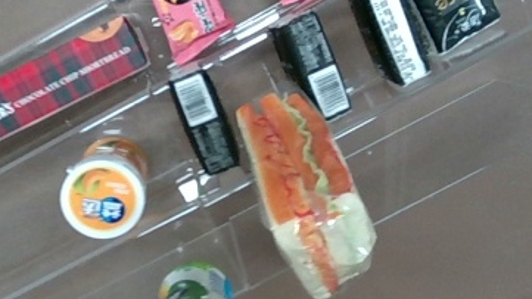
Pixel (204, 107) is 0.145 metres above the table.
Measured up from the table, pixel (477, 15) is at 0.120 metres.
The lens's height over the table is 0.531 metres.
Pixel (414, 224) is 0.000 metres above the table.
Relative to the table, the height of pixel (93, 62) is 0.112 metres.
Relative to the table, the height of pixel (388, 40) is 0.143 metres.
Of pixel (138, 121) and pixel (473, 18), pixel (473, 18) is higher.
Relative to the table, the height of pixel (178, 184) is 0.016 metres.
